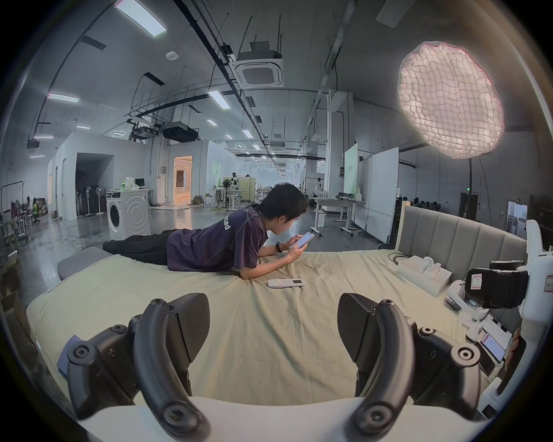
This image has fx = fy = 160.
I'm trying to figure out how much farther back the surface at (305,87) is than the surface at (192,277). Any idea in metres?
Close to 3.95 m.
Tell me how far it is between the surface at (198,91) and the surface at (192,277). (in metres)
Roughly 5.58 m.
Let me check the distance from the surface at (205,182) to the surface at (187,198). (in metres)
approx 1.23 m
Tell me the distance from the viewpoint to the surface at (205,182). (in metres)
6.66 m.
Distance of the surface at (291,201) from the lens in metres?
The depth is 0.76 m.
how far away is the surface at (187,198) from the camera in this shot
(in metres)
Close to 6.85 m.
